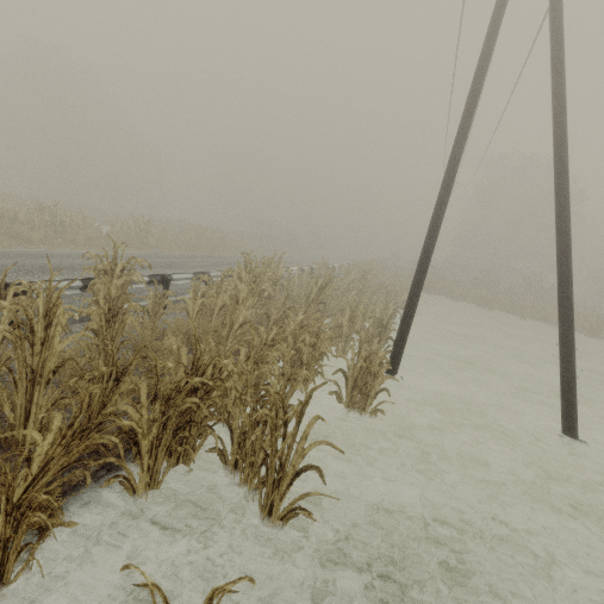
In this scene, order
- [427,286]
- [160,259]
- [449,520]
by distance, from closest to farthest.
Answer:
[449,520]
[160,259]
[427,286]

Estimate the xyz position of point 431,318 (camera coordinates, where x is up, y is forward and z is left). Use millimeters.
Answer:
(-1081, 24332, -8090)

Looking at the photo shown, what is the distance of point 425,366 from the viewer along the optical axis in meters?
13.1

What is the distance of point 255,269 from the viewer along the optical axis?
9754 millimetres

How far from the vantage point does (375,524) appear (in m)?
4.74

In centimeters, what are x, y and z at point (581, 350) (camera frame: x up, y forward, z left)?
(-299, 2385, -1688)

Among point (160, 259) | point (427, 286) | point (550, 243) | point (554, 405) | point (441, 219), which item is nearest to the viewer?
point (441, 219)

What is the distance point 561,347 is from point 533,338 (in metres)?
19.1

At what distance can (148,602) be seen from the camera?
313cm

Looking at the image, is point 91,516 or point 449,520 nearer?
point 91,516

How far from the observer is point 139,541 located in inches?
144

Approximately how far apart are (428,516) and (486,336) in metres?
18.9

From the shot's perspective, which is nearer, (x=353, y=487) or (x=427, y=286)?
(x=353, y=487)

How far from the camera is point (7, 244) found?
1448 cm

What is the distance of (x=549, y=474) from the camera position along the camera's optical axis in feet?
23.6

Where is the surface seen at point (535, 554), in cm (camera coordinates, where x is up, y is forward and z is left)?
(-322, 493, -296)

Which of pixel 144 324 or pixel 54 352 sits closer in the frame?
pixel 54 352

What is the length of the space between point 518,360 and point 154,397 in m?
17.7
